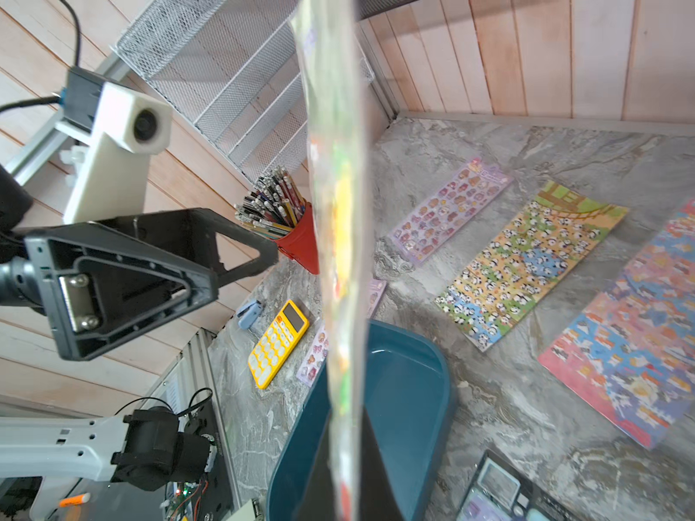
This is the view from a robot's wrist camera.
**Question:** I'd like the distance from the camera to the spot at column 589, row 218. (Unit: inches)
**Answer:** The spot at column 589, row 218 lies at roughly 13.7 inches from the camera.

**Question:** I'm trying to tell which is farther from the camera, the spot at column 33, row 348 or the spot at column 180, row 350.
**Answer:** For the spot at column 33, row 348 versus the spot at column 180, row 350, the deeper object is the spot at column 180, row 350.

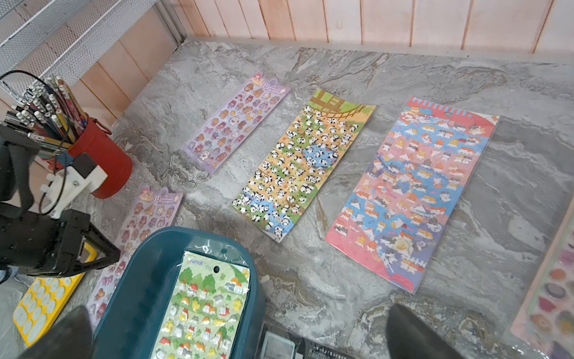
**Question:** I'd like the distance from the camera to the spot at column 340, row 79. (Unit: inches)
**Answer:** The spot at column 340, row 79 lies at roughly 19.3 inches from the camera.

**Question:** I'm trying to tell which is farther from the camera, the spot at column 299, row 19 or the spot at column 149, row 78.
**Answer:** For the spot at column 299, row 19 versus the spot at column 149, row 78, the deeper object is the spot at column 149, row 78.

